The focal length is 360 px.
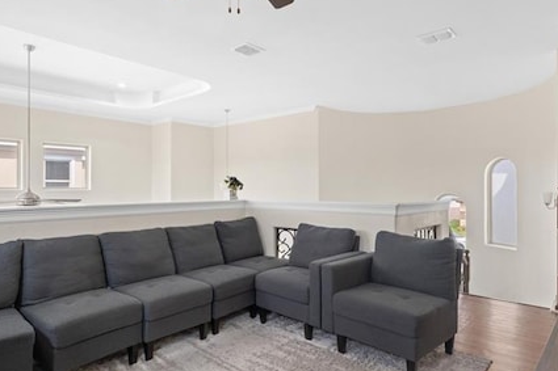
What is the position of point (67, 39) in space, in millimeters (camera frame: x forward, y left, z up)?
(3195, 2010, 1380)

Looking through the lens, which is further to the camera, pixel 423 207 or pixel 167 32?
pixel 423 207

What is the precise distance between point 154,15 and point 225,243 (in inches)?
94.0

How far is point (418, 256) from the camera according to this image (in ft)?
10.2

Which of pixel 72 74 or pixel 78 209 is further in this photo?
pixel 72 74

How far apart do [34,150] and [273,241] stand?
407cm

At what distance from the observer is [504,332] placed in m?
3.52

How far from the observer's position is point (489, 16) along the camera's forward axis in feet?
10.9

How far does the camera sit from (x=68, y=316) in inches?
84.2

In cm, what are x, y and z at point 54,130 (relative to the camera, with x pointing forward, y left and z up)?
(543, 370, 91)

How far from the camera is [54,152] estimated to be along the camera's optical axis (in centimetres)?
555

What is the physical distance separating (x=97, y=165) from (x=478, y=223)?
679 centimetres

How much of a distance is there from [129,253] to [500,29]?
3.87 meters

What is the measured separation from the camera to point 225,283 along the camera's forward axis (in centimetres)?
318

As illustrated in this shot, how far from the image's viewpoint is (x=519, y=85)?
5.68m

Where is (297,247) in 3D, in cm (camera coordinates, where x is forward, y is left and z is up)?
(386, -17, -67)

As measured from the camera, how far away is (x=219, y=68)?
4.27 metres

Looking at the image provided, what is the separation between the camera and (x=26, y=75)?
15.1 ft

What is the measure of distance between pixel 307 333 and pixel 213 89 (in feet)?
11.6

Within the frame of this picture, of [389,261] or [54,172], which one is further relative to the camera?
[54,172]

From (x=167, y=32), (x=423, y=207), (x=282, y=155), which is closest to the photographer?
(x=167, y=32)

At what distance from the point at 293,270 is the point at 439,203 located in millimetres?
2534

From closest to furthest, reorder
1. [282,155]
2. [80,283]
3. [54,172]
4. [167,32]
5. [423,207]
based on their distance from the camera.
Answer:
[80,283] → [167,32] → [423,207] → [54,172] → [282,155]
